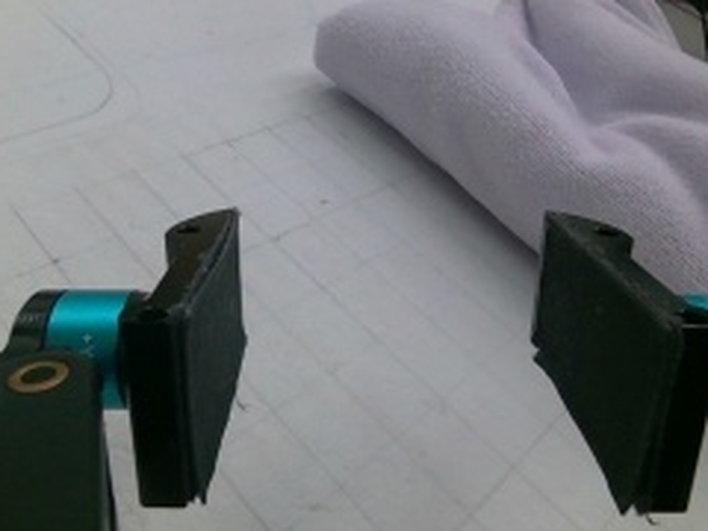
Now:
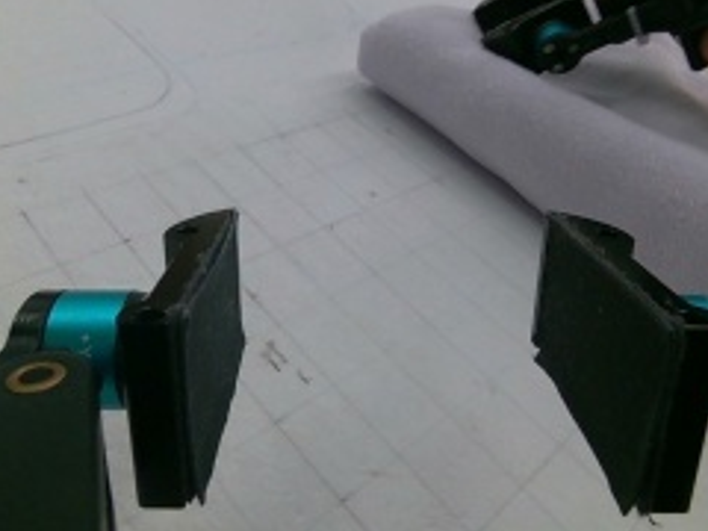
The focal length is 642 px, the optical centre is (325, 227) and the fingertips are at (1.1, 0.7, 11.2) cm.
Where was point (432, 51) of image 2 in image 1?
[397, 45]
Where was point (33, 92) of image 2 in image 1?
out of view
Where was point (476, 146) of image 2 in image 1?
[432, 149]
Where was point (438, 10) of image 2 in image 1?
[404, 1]
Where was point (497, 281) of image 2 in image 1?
[450, 291]
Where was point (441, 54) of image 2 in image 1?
[407, 48]
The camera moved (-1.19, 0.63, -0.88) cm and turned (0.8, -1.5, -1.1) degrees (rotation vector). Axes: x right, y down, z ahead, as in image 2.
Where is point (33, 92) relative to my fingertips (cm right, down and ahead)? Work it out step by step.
In image 1: out of view, so can't triangulate
Depth by eye ≈ 22.8 cm
Right of the camera = (x - centre x) · depth / focal length = (33 - 325) · 22.8 / 642 = -10.4 cm
Down from the camera = (y - centre y) · depth / focal length = (92 - 227) · 22.8 / 642 = -4.8 cm
From the fingertips = (right, down, depth) - fingertips = (-10.4, -4.8, 22.8) - (1.1, 0.7, 11.2) = (-11.5, -5.5, 11.6) cm
Would the fingertips close on that exact spot? no
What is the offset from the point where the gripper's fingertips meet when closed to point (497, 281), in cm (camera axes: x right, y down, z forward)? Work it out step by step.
In image 1: (450, 291)
Lens distortion: small
Without the rotation = (450, 291) rotated by (-0.8, 1.5, 1.1) degrees = (466, 303)
Disparity in x = 466 - 497 = -31 px
Pixels from centre = 466 - 325 = 141 px
Depth = (focal length · move right - pixels from centre · move ahead) / disparity = (642 · (-1.19) - 141 · (-0.88)) / (-31) = (-763.98 - (-124.08)) / (-31) = -639.9 / (-31) = 20.6 cm
Right of the camera = (x - centre x) · depth / focal length = (497 - 325) · 20.6 / 642 = 5.5 cm
Down from the camera = (y - centre y) · depth / focal length = (281 - 227) · 20.6 / 642 = 1.7 cm
From the fingertips = (right, down, depth) - fingertips = (5.5, 1.7, 20.6) - (1.1, 0.7, 11.2) = (4.4, 1.0, 9.4) cm
Would the fingertips close on that exact spot? no
